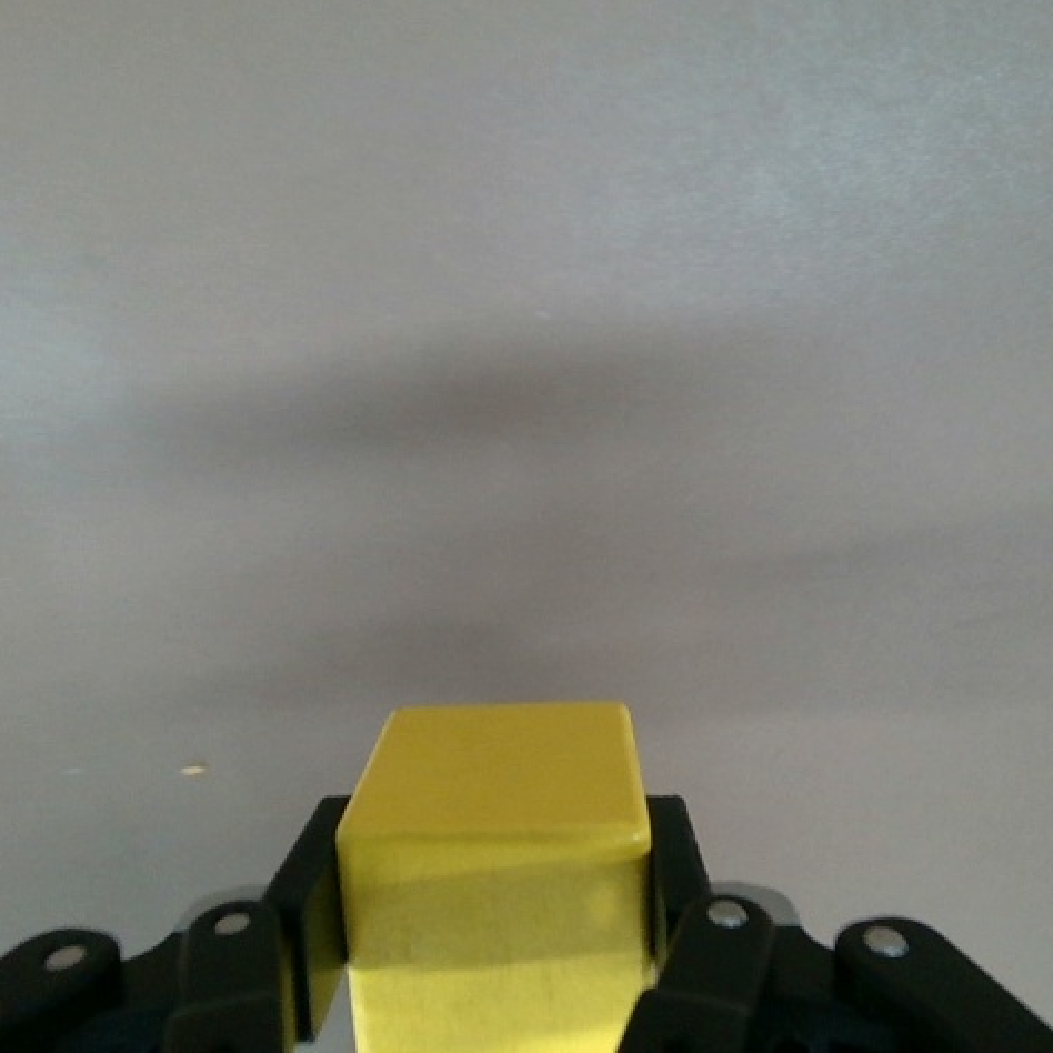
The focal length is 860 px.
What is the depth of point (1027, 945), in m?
0.288
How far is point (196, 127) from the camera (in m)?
0.242
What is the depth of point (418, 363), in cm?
25.4
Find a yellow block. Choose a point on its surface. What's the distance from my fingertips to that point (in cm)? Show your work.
Where the fingertips would meet: at (502, 836), depth ~ 16.4 cm
Yellow block: at (496, 836), depth ~ 13.5 cm
Forward = object depth - fingertip depth = 13.5 - 16.4 = -2.9 cm
Right of the fingertips ~ 0.1 cm
Down from the fingertips ~ -1.1 cm
Total distance = sqrt(forward**2 + right**2 + down**2) = sqrt((-2.9)**2 + 0.1**2 + (-1.1)**2) = 3.1 cm
